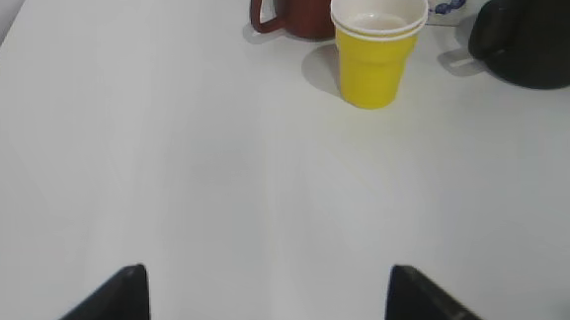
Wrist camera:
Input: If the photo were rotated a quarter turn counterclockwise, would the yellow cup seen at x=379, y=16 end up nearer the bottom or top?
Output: top
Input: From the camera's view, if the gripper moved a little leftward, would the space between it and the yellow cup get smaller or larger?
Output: larger
